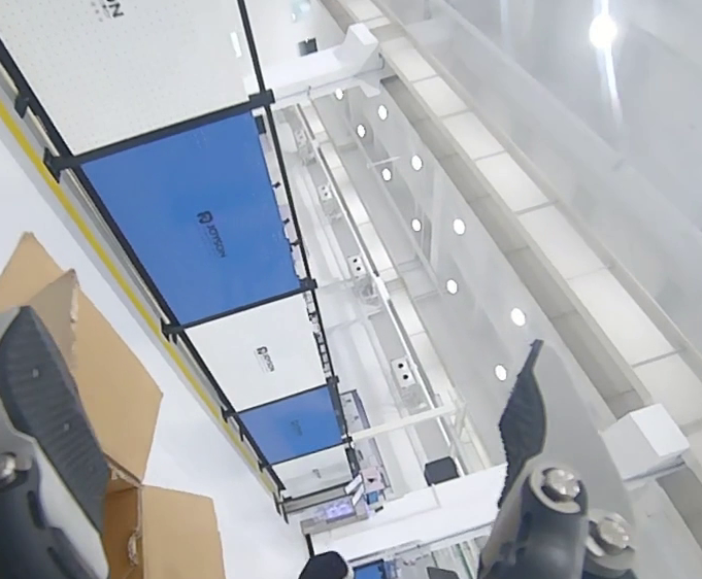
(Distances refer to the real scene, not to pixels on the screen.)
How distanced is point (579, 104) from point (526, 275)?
1892mm

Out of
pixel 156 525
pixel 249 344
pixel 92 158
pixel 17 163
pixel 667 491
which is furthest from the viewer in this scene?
pixel 667 491

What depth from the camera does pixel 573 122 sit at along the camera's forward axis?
18.168 feet

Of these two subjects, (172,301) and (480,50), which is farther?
(480,50)

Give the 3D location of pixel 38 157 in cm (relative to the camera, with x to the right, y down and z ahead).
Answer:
(-149.0, -64.6, 220.3)

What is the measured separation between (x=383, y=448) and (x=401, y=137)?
435.8cm

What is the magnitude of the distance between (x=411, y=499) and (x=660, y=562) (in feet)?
8.49

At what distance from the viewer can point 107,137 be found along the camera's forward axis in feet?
7.83

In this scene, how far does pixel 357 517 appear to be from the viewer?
6.29m

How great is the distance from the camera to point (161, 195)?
272.8 centimetres

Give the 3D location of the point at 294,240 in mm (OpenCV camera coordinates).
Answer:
(-378, -328, 3329)

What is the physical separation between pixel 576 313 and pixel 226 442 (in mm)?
3971

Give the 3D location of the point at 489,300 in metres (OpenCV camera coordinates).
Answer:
(1.819, 0.155, 6.836)

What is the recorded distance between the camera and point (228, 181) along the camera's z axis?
2.82 m

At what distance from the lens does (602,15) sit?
4859 mm

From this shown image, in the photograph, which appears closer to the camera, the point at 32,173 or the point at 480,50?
the point at 32,173

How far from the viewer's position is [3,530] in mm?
61

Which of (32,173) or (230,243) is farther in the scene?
(230,243)

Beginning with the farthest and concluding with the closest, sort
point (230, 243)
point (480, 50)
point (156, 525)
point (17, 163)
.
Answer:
point (480, 50) > point (230, 243) > point (17, 163) > point (156, 525)

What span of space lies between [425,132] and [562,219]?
226.5 cm

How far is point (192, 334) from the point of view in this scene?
12.005 ft

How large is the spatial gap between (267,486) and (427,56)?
19.836 ft

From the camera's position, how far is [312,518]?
6.17 meters
